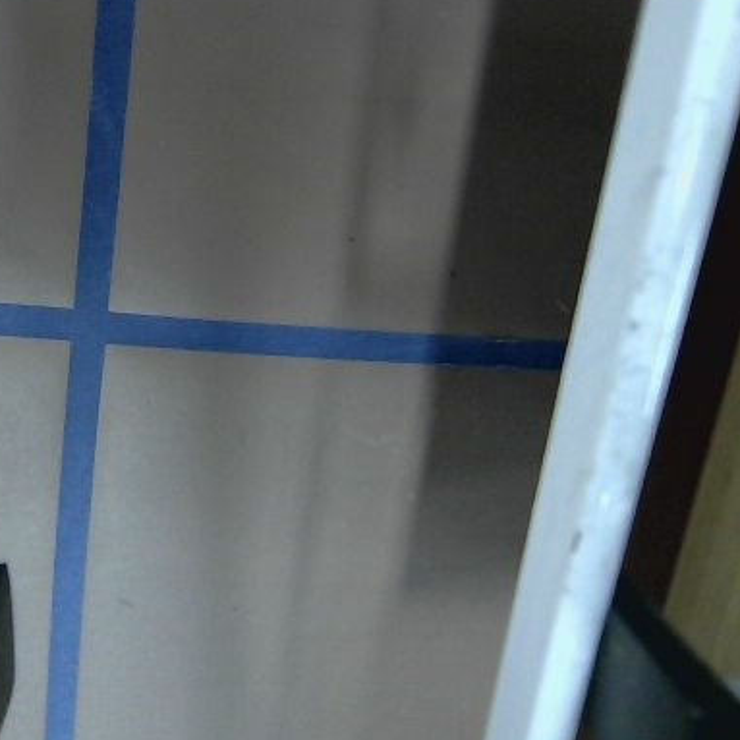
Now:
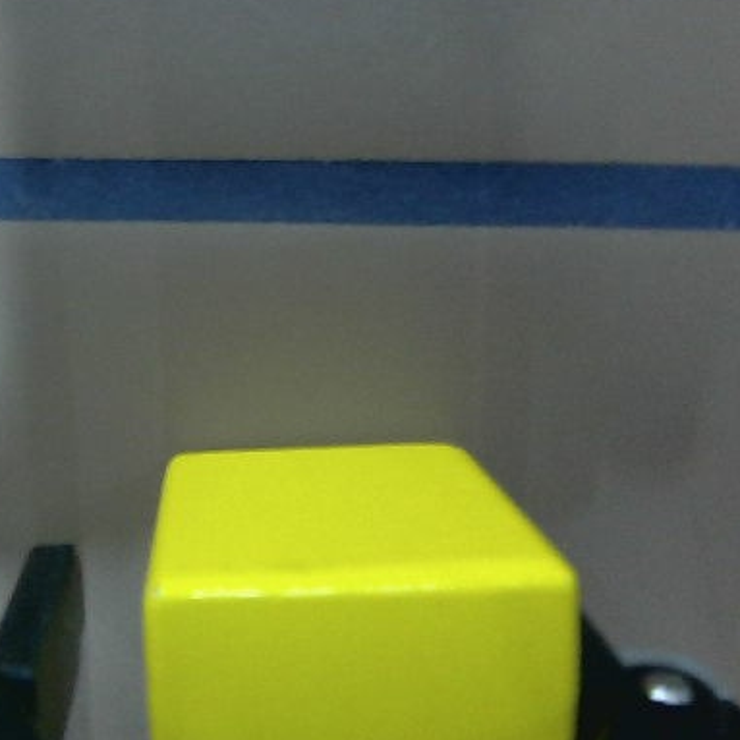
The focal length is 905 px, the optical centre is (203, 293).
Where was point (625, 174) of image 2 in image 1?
out of view
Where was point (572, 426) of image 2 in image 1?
out of view
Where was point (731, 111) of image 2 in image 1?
out of view
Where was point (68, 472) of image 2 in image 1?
out of view
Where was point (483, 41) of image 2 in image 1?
out of view
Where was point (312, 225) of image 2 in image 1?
out of view
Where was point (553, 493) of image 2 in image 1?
out of view
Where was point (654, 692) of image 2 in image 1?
on the gripper
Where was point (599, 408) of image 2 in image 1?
out of view
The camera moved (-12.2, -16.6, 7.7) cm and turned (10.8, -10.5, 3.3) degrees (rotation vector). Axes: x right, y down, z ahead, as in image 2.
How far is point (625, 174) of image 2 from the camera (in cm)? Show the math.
In image 1: out of view, so can't triangulate
Estimated depth ≈ 14.3 cm
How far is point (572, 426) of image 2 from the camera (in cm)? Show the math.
In image 1: out of view, so can't triangulate
Estimated depth ≈ 15.1 cm
